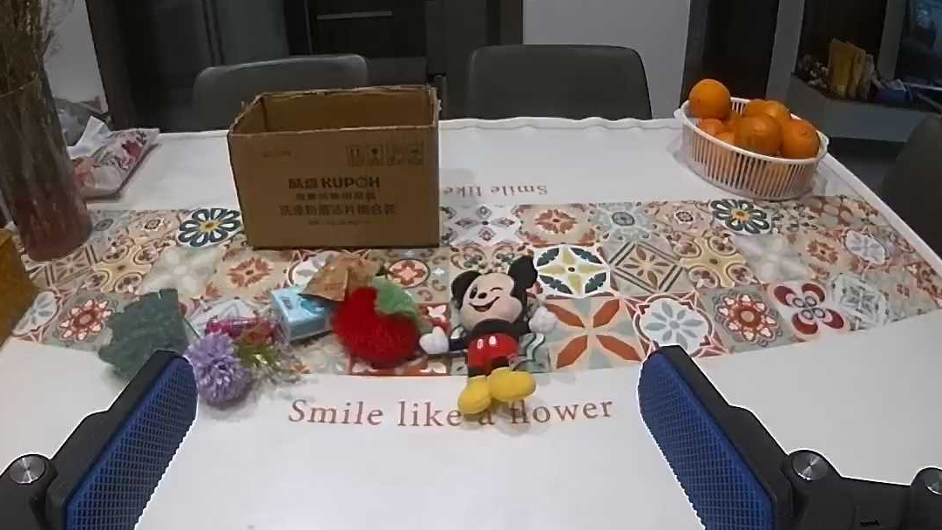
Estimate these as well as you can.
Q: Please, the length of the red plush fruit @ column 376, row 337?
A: 7.7 centimeters
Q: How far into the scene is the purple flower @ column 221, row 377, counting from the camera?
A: 40.9 centimeters
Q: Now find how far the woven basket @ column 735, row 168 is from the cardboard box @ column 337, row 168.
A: 55.1 centimeters
